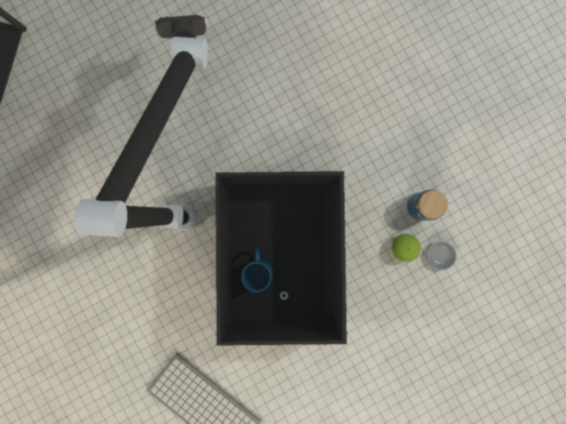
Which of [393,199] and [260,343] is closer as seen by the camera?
[260,343]

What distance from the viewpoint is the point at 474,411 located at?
1240mm

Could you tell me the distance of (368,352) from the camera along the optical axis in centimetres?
124.8

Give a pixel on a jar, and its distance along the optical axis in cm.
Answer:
(427,205), 114.7 cm

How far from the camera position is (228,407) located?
1.229 meters

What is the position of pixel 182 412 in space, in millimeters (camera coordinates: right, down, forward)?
(-274, 550, 1230)

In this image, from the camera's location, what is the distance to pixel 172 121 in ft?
4.176

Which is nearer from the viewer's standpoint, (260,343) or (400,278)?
(260,343)

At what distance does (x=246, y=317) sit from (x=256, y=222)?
26.7 centimetres

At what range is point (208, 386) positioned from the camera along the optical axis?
1.232m

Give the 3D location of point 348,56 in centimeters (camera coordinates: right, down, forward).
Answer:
(18.7, -44.2, 127.4)

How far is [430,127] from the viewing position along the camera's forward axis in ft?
4.153

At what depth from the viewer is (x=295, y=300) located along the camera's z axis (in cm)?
125.1

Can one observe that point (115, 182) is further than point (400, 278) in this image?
No

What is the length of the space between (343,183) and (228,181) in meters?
0.310

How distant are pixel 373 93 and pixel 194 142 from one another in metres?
0.526

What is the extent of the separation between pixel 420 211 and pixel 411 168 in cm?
16.5

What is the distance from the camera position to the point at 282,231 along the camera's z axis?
125.7cm

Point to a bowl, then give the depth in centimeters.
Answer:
[441, 255], 125.0 centimeters
